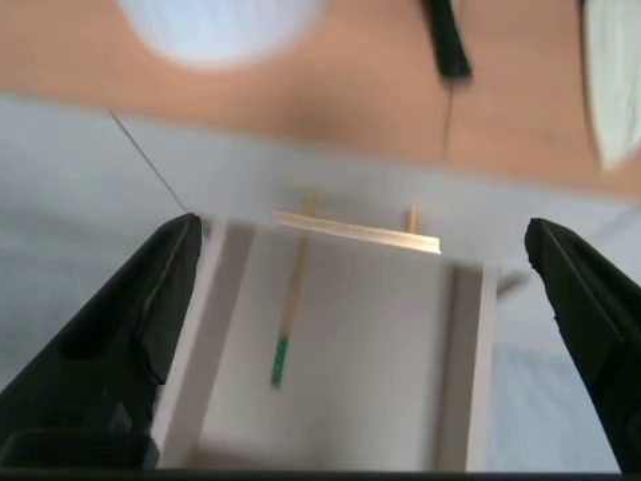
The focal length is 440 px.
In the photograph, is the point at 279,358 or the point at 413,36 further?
the point at 279,358

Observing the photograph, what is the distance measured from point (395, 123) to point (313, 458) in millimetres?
494

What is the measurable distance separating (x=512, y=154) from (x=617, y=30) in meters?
0.123

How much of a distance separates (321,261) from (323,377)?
6.61 inches

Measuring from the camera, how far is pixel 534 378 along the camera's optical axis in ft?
2.913

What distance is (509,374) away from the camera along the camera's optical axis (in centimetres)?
89.4

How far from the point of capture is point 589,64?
27.1cm

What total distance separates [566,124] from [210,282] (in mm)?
420

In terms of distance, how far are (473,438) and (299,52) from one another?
0.442 meters

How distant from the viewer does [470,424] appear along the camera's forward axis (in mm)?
492

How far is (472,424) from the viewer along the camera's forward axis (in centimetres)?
49.1

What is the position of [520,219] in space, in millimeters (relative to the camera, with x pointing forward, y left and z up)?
(328, -153, 16)

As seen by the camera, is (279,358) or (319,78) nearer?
(319,78)

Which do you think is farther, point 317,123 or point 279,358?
point 279,358

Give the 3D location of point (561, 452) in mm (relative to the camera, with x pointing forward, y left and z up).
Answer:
(848, -481, -423)

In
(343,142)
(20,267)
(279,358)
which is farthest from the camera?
(20,267)

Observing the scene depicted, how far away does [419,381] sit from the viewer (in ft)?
1.969

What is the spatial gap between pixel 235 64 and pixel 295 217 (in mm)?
142

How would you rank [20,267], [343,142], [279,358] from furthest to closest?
1. [20,267]
2. [279,358]
3. [343,142]

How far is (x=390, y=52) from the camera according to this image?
0.283 meters

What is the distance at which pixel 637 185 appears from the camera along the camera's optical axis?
9.89 inches

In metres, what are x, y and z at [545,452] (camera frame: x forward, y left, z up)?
(0.851, -0.450, -0.424)

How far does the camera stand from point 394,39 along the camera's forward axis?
0.287 meters
